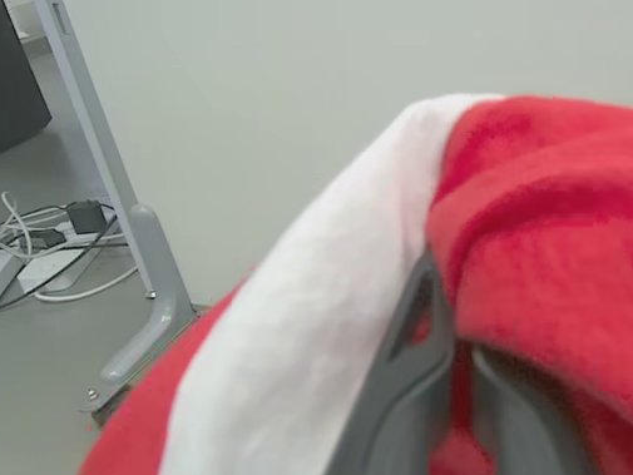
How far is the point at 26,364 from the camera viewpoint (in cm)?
105.8

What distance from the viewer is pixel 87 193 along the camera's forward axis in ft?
5.218

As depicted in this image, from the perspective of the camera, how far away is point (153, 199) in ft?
2.864

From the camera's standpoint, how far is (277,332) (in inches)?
3.51

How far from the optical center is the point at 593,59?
0.501 m

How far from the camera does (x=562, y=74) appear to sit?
52.1cm

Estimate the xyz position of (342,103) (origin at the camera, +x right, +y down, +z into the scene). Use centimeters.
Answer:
(2.7, -14.0, 65.1)

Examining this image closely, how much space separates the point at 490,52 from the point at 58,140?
1.689 meters

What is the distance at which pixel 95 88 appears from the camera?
2.657ft

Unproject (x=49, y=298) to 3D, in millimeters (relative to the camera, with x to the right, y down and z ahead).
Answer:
(-463, 109, 1220)

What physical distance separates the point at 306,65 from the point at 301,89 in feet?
0.092

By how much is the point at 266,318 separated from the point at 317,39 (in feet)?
1.889

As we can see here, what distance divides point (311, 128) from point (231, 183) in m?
0.148

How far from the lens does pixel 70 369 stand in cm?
102.5

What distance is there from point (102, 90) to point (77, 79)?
0.104ft

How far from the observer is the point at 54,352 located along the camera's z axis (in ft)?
3.511

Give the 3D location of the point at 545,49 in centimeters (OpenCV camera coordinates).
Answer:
(20.2, -17.0, 51.8)
